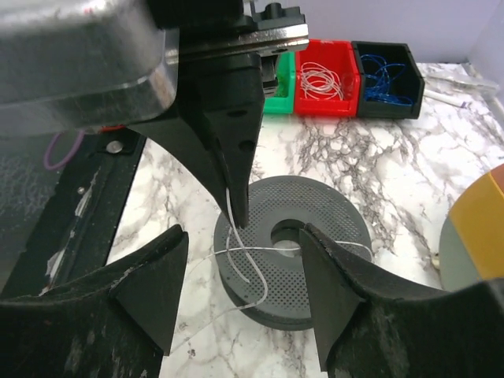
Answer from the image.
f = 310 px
Depth-wise, along the approach, the spool lies in front of the fingers by 18 cm.
The lateral correction needed for the spool is to the right.
